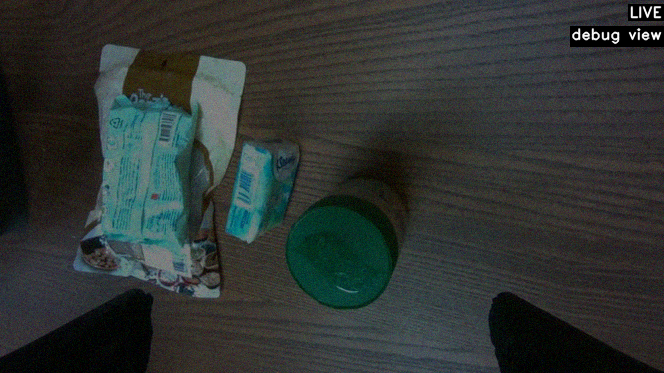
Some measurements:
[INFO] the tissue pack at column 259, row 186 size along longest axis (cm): 8
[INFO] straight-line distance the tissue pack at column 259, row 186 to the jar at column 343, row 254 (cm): 8
